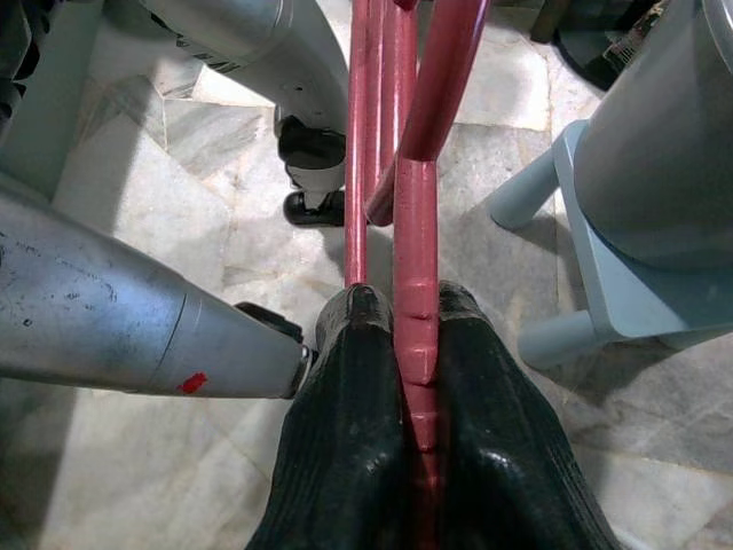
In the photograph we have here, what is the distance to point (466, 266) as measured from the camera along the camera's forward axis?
827 mm

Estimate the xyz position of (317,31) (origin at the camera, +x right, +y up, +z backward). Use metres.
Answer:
(-0.041, 0.202, -0.391)

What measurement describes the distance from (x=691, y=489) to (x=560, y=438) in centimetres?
91.2

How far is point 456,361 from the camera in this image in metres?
0.065

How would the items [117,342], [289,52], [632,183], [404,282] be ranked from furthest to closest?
[632,183], [289,52], [117,342], [404,282]

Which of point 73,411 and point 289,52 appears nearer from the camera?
point 289,52

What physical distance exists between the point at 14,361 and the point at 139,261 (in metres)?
0.082

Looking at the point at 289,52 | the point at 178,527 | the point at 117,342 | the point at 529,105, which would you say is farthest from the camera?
the point at 529,105

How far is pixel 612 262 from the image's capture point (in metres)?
0.564

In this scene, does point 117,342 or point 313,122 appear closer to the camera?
point 117,342

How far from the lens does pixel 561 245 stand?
0.828 m

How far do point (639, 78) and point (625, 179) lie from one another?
3.88 inches

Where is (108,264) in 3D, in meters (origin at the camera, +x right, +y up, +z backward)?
(-0.145, 0.003, -0.258)

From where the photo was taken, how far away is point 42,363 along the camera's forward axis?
0.238m

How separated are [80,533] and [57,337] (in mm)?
722

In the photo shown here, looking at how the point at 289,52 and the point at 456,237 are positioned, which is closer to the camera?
the point at 289,52

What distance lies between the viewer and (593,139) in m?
0.527

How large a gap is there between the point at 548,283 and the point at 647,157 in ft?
1.375

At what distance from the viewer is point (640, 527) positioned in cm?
73.7

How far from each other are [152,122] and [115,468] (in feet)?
2.117

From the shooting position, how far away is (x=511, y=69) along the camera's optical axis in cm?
91.2

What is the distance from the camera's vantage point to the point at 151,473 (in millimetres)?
768

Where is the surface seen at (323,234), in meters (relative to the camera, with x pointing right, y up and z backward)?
(-0.078, 0.064, -0.845)
